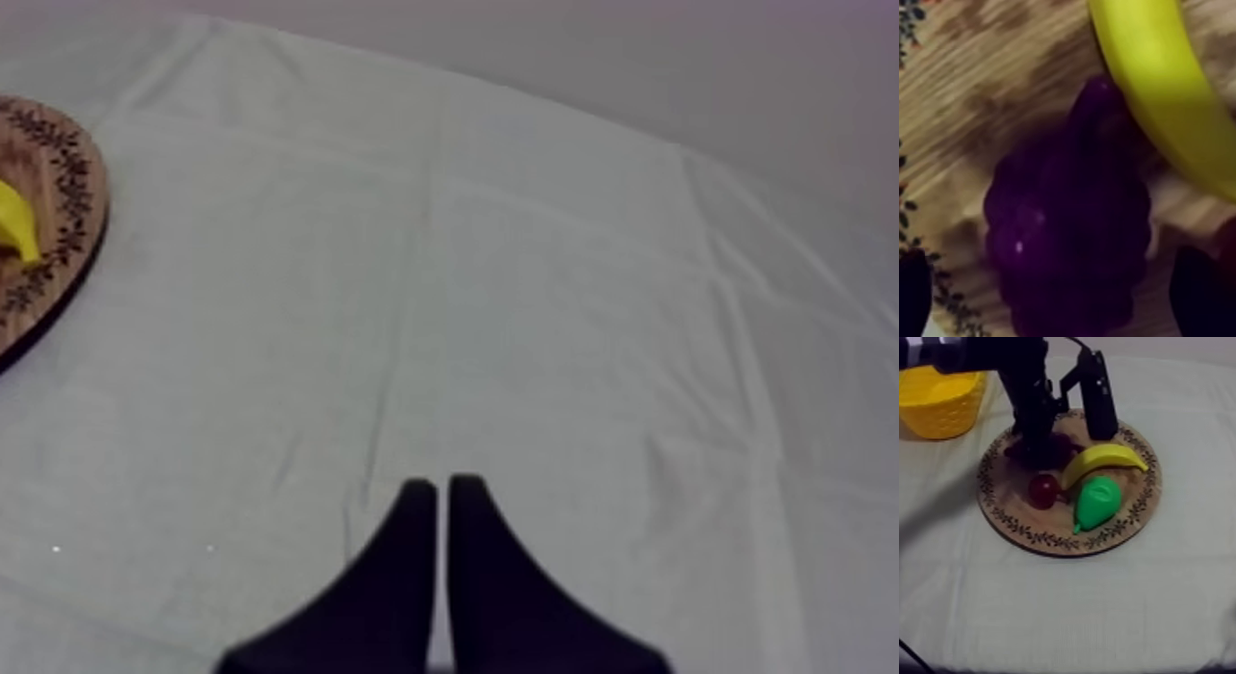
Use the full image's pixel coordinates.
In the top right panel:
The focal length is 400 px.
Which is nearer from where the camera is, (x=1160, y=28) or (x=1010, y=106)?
(x=1160, y=28)

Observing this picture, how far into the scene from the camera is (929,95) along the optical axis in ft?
0.622

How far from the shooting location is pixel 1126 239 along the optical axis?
143 mm

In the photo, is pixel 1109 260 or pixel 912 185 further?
pixel 912 185

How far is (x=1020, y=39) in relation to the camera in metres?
0.178

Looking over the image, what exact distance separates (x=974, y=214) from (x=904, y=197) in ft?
0.134

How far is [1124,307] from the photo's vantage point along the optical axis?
154 mm

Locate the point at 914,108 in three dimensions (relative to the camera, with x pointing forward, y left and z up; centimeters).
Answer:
(19.2, 7.7, 3.1)

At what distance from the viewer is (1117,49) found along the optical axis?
135 mm

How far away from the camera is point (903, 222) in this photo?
20.7 centimetres

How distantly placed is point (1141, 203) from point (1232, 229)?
0.162ft

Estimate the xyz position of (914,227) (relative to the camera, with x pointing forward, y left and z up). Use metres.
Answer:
(0.207, 0.083, -0.032)

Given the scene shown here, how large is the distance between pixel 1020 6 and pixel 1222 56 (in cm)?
9.3

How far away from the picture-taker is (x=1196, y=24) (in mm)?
160

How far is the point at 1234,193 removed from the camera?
143 mm

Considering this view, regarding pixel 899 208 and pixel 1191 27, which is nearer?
pixel 1191 27

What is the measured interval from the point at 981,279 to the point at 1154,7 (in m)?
0.158
